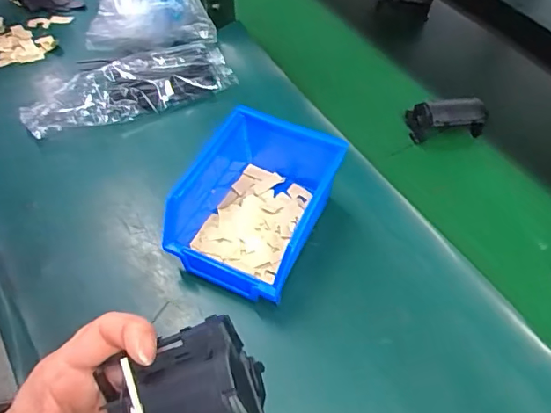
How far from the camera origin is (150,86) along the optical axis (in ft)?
1.755

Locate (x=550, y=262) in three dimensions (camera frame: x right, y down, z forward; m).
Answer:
(0.245, 0.050, 0.441)

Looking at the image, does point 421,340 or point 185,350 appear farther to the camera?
point 421,340

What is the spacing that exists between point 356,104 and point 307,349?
30.6 centimetres

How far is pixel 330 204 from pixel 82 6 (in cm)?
45.2

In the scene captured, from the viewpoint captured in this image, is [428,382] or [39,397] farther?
[428,382]

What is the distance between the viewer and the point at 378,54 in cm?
62.3

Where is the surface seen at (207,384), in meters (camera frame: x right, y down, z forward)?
(-0.029, 0.077, 0.213)

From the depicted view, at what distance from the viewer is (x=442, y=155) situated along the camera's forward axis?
513 mm

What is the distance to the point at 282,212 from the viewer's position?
1.483 ft

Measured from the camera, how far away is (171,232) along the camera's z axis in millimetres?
398

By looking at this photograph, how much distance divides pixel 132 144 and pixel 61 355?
0.332 m

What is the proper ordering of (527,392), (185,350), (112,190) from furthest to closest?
(112,190) > (527,392) > (185,350)

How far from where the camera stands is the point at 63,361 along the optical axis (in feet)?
0.772

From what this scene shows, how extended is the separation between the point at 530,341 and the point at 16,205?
1.524ft

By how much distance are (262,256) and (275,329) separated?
6.2 centimetres

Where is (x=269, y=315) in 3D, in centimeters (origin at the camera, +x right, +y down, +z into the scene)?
(-0.5, 9.0, 41.0)

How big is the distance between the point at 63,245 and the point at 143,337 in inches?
10.51

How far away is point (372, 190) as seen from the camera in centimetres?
45.9

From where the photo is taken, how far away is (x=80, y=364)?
0.235 meters

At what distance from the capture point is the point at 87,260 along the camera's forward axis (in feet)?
1.462

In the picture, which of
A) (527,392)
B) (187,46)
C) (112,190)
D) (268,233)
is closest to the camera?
(527,392)
